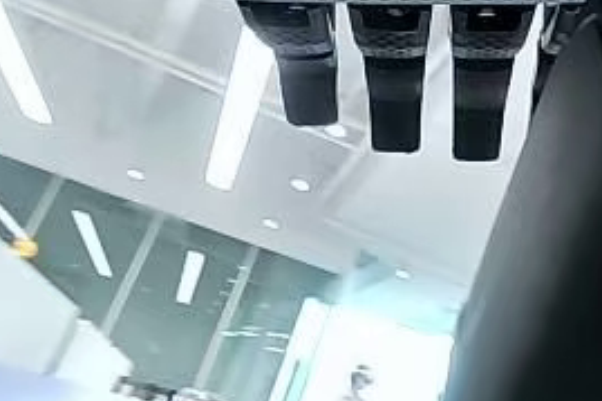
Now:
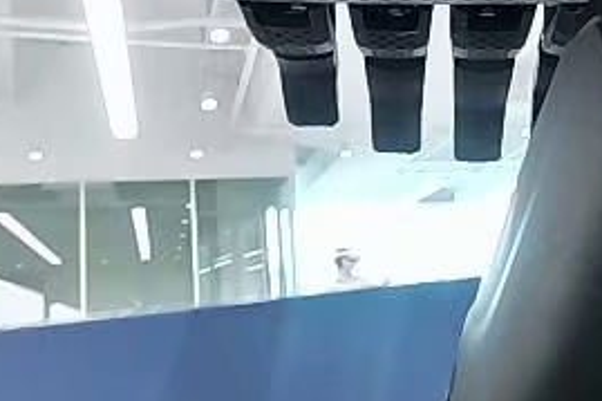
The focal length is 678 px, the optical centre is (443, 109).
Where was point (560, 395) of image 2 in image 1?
on the gripper
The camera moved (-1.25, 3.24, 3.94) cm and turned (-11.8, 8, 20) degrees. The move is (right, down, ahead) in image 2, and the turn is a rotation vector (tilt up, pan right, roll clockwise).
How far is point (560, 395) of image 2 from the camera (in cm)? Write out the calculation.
Same point in image 1: it moves with the camera, so can't triangulate
Estimated depth ≈ 7.7 cm
